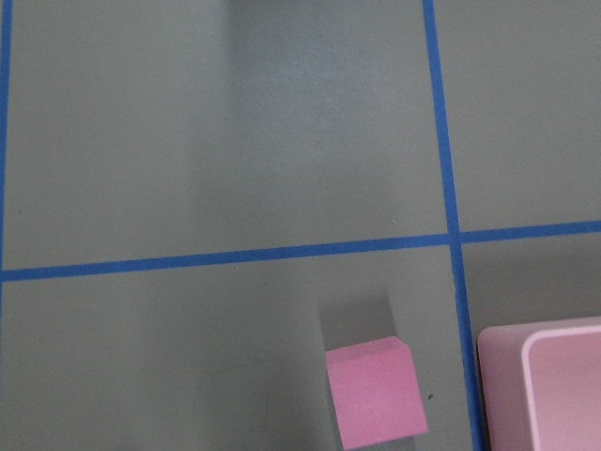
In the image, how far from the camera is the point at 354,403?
0.303 m

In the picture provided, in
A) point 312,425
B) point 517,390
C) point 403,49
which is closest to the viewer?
point 517,390

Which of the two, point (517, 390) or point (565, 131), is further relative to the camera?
point (565, 131)

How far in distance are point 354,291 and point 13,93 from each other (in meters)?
0.354

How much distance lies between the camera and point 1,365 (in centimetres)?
36.9

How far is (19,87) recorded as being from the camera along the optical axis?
392mm

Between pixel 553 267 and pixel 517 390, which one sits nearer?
pixel 517 390

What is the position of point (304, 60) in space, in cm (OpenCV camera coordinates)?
(0.4, -14.4, 38.3)

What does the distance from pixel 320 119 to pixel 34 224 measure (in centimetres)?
26.7

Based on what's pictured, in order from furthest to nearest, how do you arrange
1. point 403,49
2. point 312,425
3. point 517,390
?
point 403,49, point 312,425, point 517,390

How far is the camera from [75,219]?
378 mm

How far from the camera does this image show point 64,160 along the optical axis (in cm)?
38.4

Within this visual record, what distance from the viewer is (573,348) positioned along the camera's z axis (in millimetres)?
353

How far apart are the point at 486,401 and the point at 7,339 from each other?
406 millimetres

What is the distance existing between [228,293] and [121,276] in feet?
0.308

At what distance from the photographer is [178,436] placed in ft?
1.177

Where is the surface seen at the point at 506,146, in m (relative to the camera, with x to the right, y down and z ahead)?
(0.176, -0.066, 0.369)

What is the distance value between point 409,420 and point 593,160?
0.266 meters

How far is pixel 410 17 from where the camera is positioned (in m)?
0.383

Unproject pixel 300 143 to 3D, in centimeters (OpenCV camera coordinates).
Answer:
(0.0, -7.0, 37.6)

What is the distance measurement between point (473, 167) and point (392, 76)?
0.106 meters

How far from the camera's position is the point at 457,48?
37.9 cm

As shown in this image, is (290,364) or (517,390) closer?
(517,390)
